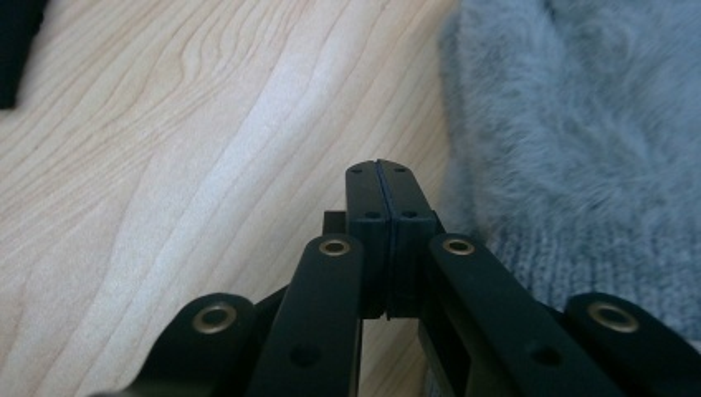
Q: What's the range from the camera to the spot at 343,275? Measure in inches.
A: 2.7
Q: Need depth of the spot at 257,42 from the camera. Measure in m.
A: 0.157
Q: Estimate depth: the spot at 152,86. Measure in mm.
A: 147
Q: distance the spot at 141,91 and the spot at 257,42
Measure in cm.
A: 5.2
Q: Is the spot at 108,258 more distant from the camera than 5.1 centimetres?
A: yes
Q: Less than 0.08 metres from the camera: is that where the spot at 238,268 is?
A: no
